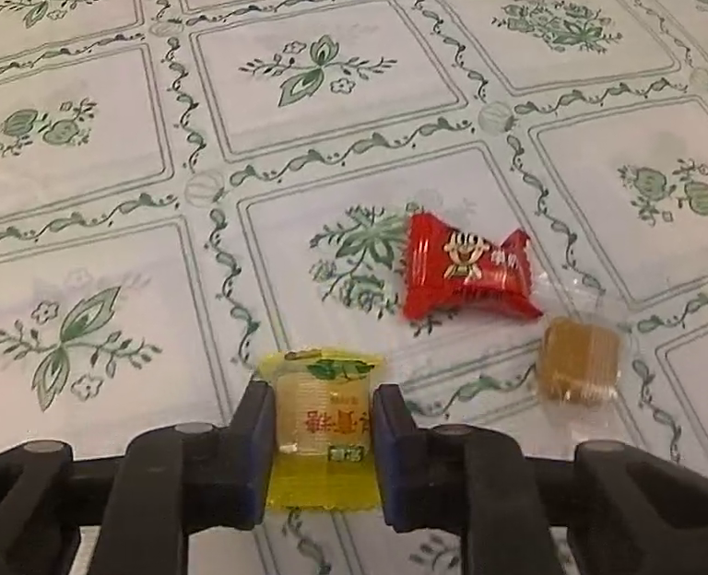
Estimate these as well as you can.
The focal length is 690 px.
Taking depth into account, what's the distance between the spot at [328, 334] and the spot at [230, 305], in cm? 2.9 cm
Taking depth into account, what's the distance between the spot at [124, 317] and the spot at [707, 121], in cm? 22.1 cm
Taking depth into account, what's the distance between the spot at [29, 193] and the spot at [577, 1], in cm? 23.5 cm
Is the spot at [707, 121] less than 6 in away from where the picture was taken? no
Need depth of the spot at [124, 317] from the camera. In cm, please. 18.7 cm
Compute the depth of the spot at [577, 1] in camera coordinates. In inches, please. 10.7 in
